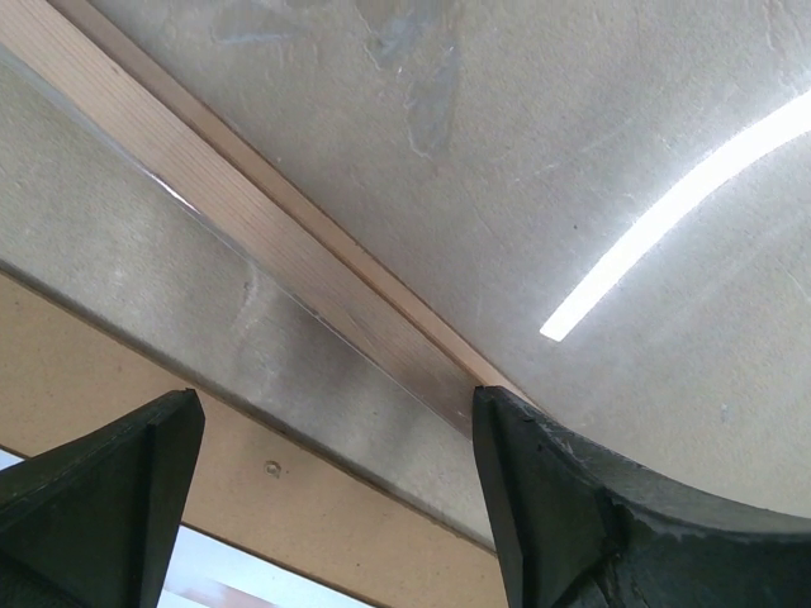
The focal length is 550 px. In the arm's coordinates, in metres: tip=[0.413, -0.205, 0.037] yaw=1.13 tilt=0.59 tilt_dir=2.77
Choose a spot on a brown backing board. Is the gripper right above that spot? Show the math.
Brown backing board: at (299, 246)
Spot straight below the gripper: (343, 371)
Offset right in the image ~ -0.010 m
Offset up in the image ~ 0.042 m
Image right, in the arm's axes = (cos(yaw), sin(yaw)) = (cos(1.13), sin(1.13)) = (0.427, 0.904)
Image up, in the arm's axes = (-sin(yaw), cos(yaw)) = (-0.904, 0.427)
Move = offset right * image right + offset up * image up = -0.010 * (0.427, 0.904) + 0.042 * (-0.904, 0.427) = (-0.042, 0.009) m
Goal = tip + move = (0.413, -0.205) + (-0.042, 0.009) = (0.371, -0.196) m
Length of the move = sqrt((-0.042)**2 + 0.009**2) = 0.043 m
Lined up (within 0.02 m)? 0.043 >= 0.02, so no
